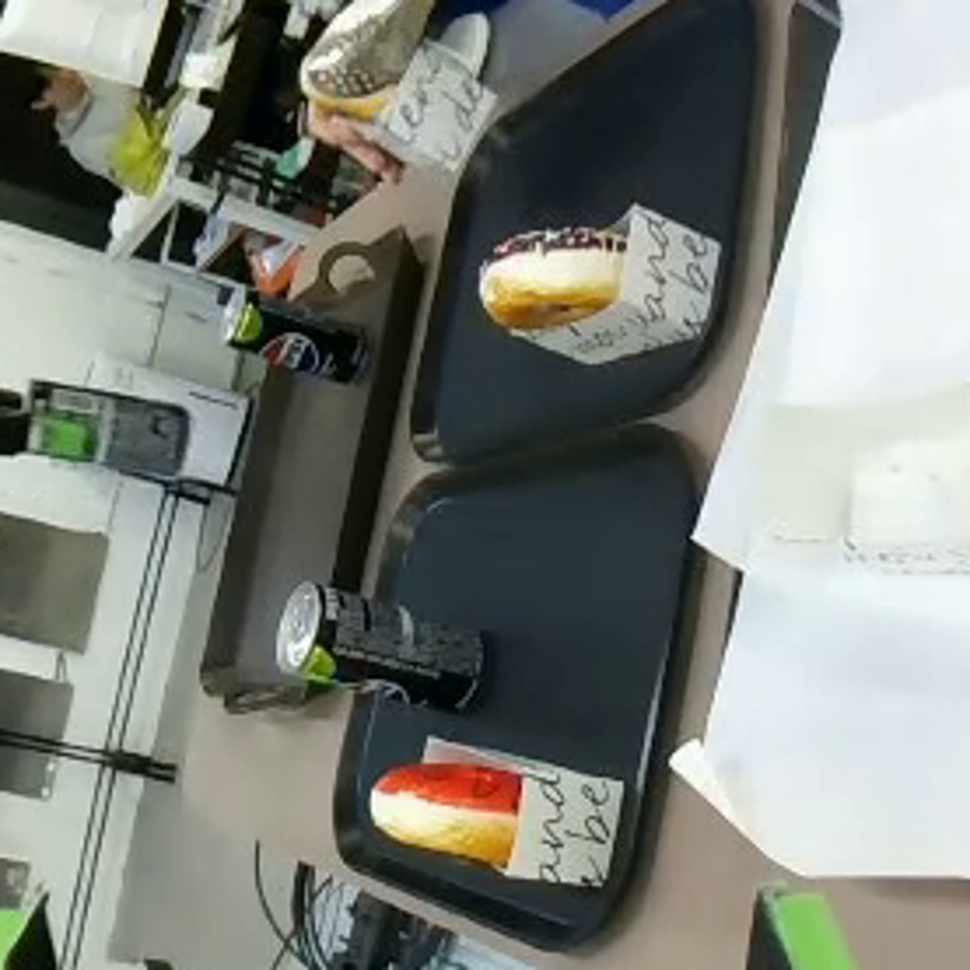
The longest side of the can seen at (358, 642) is approximately 12.0 centimetres.
Side to side, the width of the can seen at (358, 642) is about 5.0 centimetres.
